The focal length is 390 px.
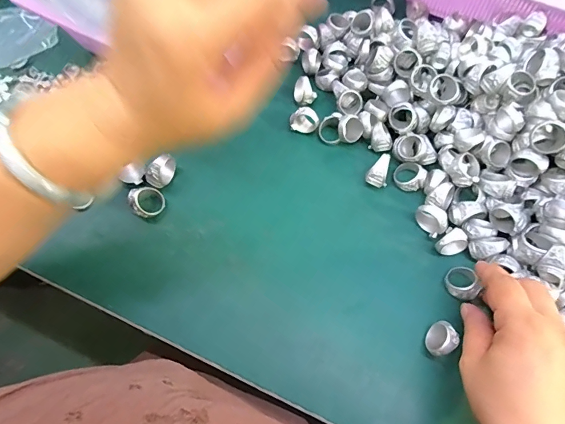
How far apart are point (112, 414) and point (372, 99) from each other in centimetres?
31.8

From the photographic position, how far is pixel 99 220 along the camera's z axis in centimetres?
33.6

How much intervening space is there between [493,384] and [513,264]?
11.3 centimetres

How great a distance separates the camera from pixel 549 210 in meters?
0.283

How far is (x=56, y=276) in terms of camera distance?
321 mm

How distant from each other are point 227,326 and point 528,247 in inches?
9.45

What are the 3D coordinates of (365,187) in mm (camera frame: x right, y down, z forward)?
(76, -23, 348)

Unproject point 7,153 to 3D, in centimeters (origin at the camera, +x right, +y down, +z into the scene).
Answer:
(-13.8, -3.0, 20.5)

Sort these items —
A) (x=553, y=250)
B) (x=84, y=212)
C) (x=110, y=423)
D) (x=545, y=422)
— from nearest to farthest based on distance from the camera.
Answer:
(x=110, y=423)
(x=545, y=422)
(x=553, y=250)
(x=84, y=212)

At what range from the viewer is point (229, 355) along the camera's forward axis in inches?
11.86

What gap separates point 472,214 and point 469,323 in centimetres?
9.1

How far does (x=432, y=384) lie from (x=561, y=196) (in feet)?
0.589

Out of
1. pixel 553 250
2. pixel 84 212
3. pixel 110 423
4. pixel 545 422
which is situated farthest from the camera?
pixel 84 212

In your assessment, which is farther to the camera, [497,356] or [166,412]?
[497,356]

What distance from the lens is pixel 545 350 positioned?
0.207m

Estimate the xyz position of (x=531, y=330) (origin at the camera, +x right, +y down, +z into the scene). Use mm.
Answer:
(145, 69, 215)

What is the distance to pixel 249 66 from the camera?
19.2 cm

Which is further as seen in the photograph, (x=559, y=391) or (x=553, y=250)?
(x=553, y=250)

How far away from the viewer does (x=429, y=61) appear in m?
0.352

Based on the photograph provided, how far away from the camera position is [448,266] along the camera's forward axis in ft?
1.022

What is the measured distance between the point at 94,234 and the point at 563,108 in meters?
0.388

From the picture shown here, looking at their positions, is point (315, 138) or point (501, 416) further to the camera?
point (315, 138)

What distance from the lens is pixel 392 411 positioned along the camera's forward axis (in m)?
0.272
